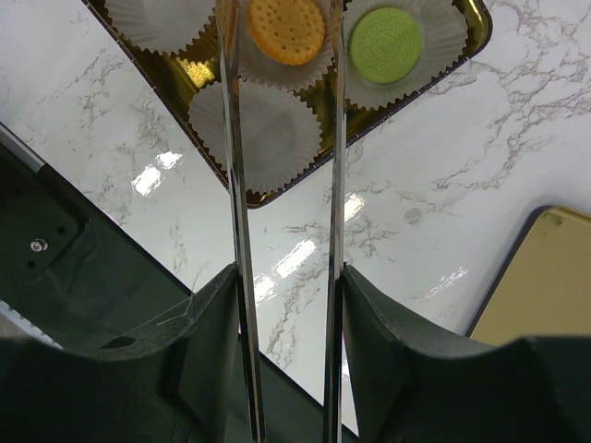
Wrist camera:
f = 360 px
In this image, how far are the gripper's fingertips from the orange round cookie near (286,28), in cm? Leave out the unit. 14.0
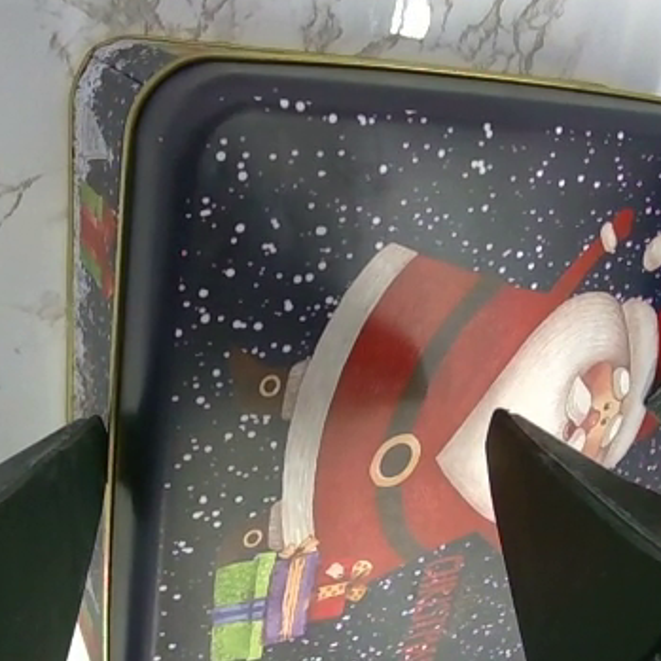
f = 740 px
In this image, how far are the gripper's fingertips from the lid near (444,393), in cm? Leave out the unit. 3.4
